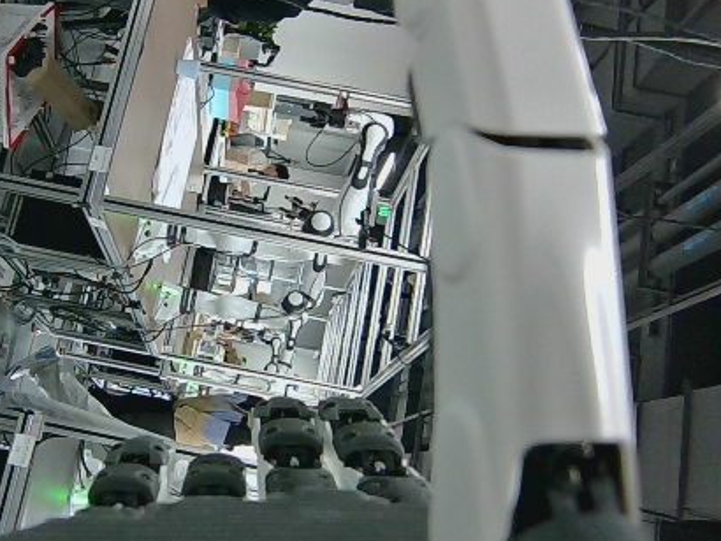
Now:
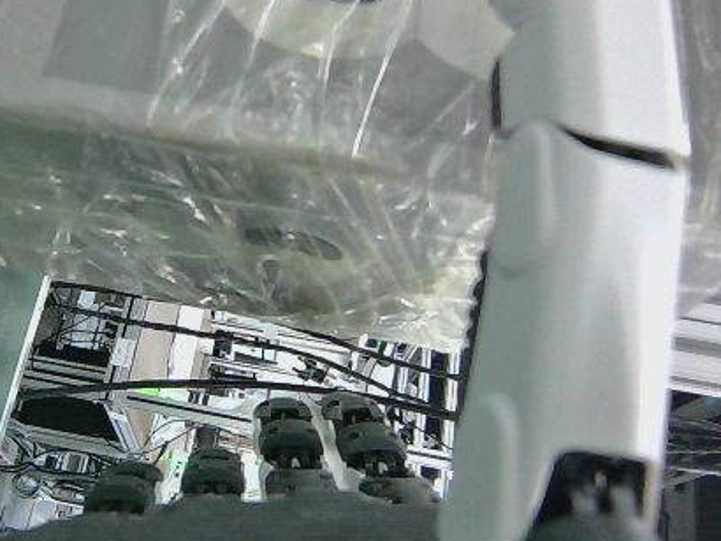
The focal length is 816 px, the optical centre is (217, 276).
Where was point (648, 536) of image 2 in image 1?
on the gripper
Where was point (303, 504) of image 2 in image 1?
on the gripper
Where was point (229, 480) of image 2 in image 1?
on the gripper
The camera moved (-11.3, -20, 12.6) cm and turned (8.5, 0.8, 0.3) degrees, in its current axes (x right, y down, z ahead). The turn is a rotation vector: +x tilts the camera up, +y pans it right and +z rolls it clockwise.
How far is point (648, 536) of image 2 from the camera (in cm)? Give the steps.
In image 1: it moves with the camera, so can't triangulate
Depth by eye ≈ 7.8 cm
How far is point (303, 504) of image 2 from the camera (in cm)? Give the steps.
In image 1: it moves with the camera, so can't triangulate
Depth by eye ≈ 11.1 cm
